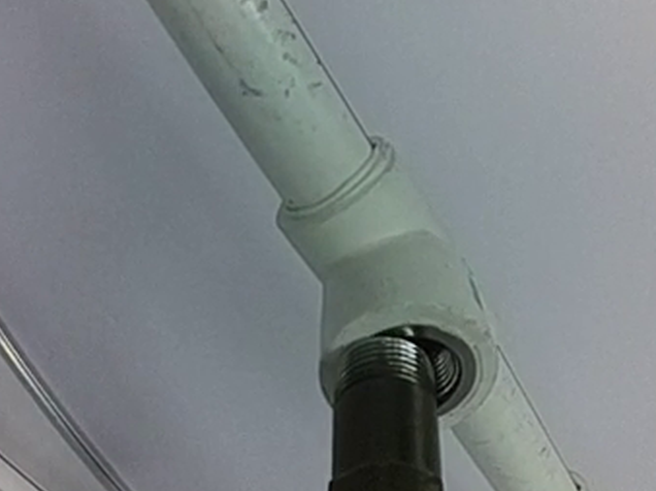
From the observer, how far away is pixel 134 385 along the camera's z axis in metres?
0.61

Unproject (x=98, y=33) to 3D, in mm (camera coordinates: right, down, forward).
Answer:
(-195, -173, 519)

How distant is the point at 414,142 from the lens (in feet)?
1.75

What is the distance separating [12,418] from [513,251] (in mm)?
454

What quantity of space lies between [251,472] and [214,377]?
109 millimetres

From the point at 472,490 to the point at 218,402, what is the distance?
10.31 inches

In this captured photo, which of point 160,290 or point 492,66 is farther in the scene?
point 160,290

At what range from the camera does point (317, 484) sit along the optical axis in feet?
2.07

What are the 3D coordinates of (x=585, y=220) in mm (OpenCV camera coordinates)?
(219, -20, 542)

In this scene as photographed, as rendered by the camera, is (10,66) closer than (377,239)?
No

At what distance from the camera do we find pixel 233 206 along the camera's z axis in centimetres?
55.4

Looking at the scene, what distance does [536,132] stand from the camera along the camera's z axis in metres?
0.52

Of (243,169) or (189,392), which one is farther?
(189,392)

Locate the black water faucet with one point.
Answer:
[387, 488]

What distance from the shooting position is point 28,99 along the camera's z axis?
1.762ft

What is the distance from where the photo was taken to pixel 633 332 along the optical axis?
22.44 inches

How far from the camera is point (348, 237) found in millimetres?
154

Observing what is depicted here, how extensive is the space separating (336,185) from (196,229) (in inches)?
16.65
